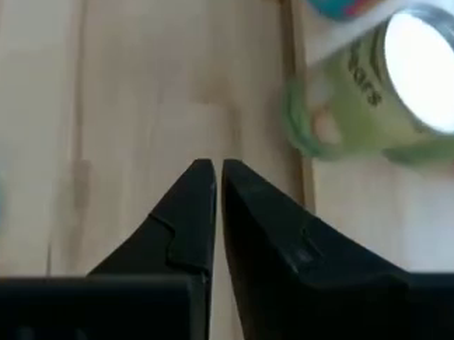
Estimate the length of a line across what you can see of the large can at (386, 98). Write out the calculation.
Actual size ≈ 6.1 cm
Edges: (371, 30), (397, 145)
Size in pixels = √((397 - 371)² + (145 - 30)²) = 118 px
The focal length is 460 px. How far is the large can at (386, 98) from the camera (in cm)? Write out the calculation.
Distance from the camera = focal length · actual size / size in pixels = 460 · 6.1 / 118 = 23.8 cm
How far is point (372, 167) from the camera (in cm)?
31.7
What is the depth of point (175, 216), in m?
0.076
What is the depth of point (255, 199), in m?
0.082
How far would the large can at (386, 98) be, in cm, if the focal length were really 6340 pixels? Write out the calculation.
Distance from the camera = focal length · actual size / size in pixels = 6340 · 6.1 / 118 = 327.7 cm
